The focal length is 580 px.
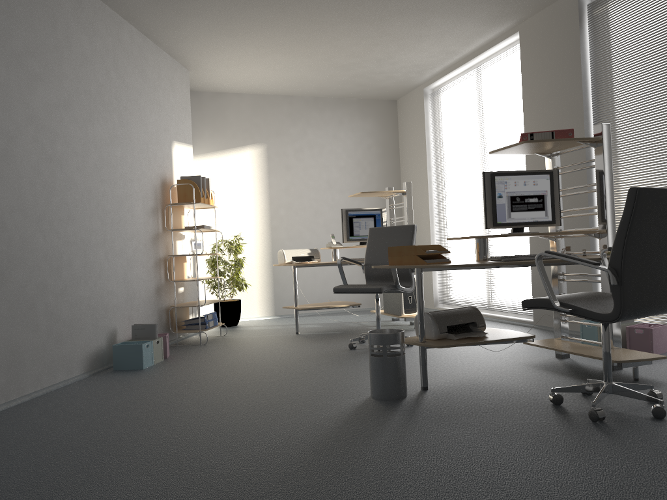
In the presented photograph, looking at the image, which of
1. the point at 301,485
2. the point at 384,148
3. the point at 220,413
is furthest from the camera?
the point at 384,148

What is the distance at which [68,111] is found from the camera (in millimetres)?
4223

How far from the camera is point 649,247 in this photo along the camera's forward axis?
2.61 metres

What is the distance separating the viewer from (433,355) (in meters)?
4.47

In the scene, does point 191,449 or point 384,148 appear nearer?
point 191,449

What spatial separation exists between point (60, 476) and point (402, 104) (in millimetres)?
6918

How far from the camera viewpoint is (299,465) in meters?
2.26

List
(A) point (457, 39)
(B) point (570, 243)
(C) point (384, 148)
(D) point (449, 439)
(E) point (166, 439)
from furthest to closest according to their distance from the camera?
(C) point (384, 148)
(A) point (457, 39)
(B) point (570, 243)
(E) point (166, 439)
(D) point (449, 439)

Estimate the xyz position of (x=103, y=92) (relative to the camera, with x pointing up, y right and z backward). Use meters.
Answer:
(1.29, -1.88, -4.73)

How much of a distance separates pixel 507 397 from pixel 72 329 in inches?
118

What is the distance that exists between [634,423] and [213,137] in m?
6.12

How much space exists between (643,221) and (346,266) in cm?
565

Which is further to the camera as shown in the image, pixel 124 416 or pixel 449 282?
pixel 449 282

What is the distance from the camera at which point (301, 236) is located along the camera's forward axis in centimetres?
784

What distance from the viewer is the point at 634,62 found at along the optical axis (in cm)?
451

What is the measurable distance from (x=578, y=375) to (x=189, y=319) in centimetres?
381

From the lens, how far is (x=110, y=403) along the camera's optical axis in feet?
11.2

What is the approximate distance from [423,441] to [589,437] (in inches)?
27.3

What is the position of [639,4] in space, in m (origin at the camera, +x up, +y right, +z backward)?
(1.88, 2.35, -4.44)

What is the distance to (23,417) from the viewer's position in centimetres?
318

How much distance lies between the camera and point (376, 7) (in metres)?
5.14

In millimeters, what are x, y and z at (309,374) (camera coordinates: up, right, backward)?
(-855, -164, -3980)

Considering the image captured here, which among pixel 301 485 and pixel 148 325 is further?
pixel 148 325
